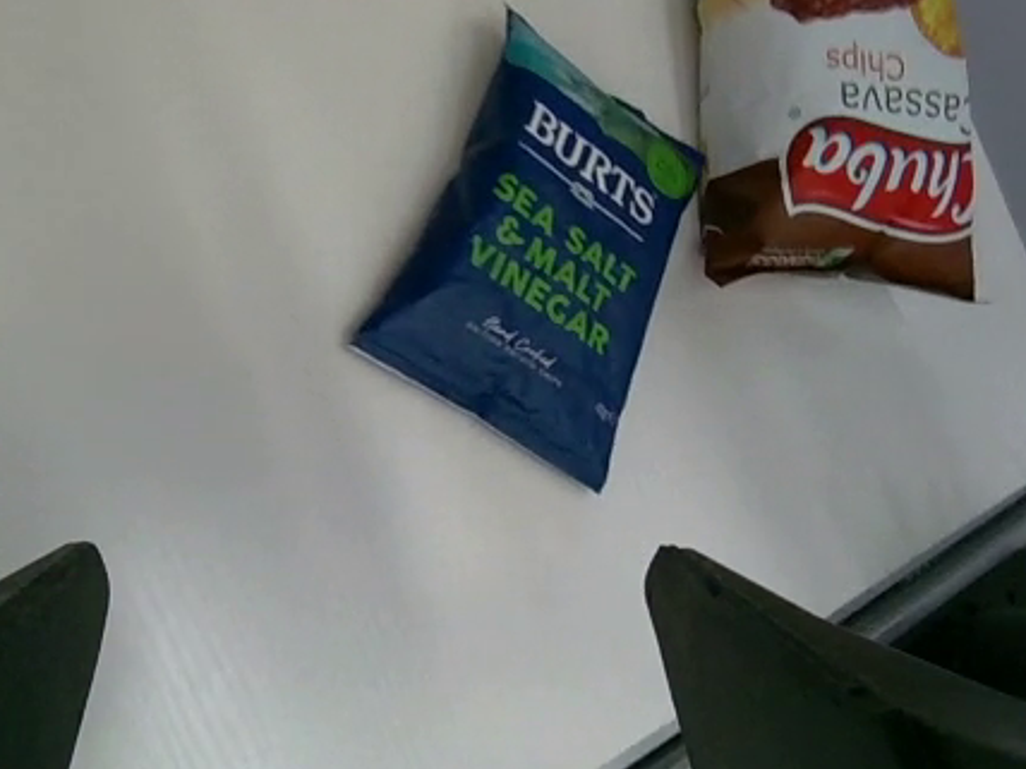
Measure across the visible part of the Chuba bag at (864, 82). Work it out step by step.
True span ≈ 13.3 cm
Opposite edges: (698, 82), (967, 82)
Apparent span = 967 - 698 = 269 px
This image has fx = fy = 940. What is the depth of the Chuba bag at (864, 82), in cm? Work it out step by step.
Depth = focal length · true span / apparent span = 940 · 13.3 / 269 = 46.5 cm
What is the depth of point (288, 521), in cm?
37.0
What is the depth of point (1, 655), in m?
0.108
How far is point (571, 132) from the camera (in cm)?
42.7
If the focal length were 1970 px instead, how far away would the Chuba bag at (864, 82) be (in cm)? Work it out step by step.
Depth = focal length · true span / apparent span = 1970 · 13.3 / 269 = 97.4 cm
